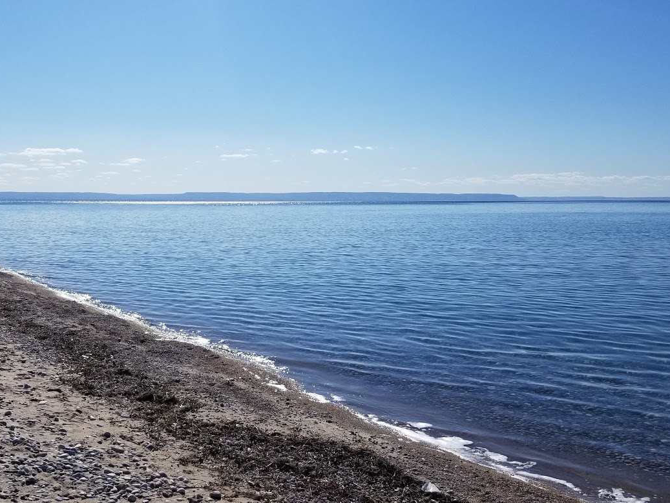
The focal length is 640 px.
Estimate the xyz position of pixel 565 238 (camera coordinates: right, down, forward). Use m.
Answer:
(22.76, -1.31, 66.42)

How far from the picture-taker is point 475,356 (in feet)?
52.6

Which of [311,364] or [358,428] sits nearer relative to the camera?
[358,428]

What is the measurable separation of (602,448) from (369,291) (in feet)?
53.4

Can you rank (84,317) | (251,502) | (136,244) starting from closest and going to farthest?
1. (251,502)
2. (84,317)
3. (136,244)

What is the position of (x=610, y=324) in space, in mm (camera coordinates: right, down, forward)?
(8278, 2199, 20317)

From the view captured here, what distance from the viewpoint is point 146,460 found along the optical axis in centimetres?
806

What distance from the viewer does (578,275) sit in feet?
108

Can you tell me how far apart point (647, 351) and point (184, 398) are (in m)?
11.9

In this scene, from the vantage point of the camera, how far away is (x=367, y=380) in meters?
13.9

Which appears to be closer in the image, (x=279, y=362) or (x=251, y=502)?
(x=251, y=502)

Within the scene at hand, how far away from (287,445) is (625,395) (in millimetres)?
7415

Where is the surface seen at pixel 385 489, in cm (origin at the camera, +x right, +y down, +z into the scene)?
(62, 296, 812)

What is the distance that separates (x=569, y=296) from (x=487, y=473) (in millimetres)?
18173

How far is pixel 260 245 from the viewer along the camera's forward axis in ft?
177

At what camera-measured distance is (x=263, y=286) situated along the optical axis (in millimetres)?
27316

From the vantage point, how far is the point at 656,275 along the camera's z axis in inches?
1312

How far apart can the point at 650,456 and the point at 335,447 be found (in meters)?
4.86

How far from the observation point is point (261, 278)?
30183 mm

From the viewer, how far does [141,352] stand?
47.9 feet

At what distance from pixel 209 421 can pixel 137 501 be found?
129 inches

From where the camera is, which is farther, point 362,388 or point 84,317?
point 84,317

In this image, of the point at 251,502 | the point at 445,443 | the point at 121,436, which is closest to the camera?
the point at 251,502
